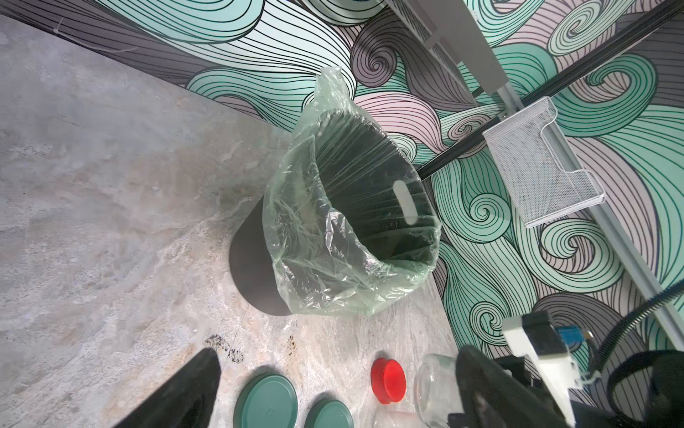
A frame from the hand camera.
Query: To center the gripper's aim on the dark green round lid at 267,400, which vertical direction in the camera picture?
Result: Down.
Query: how far left-right is the dark green round lid at 267,400 relative to the hand
Result: Close to 9.5 cm to the left.
Query: What is the forward (approach-axis) distance from the jaw tips to the dark green round lid at 267,400?
Result: Around 12.4 cm forward.
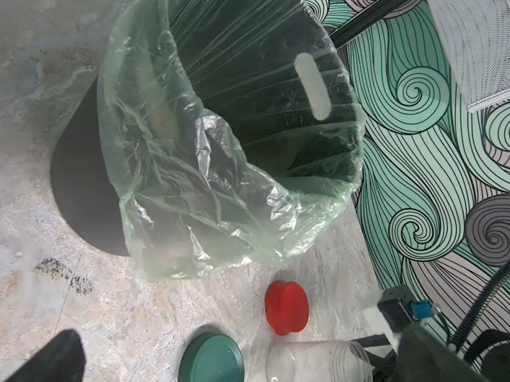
Query: how far left-right is the red lid at 286,296 relative to the hand
Result: Close to 6.6 cm to the right.
Query: What is the forward (approach-axis) distance from the jaw tips to the red lid at 286,296?
Result: Around 26.6 cm forward.
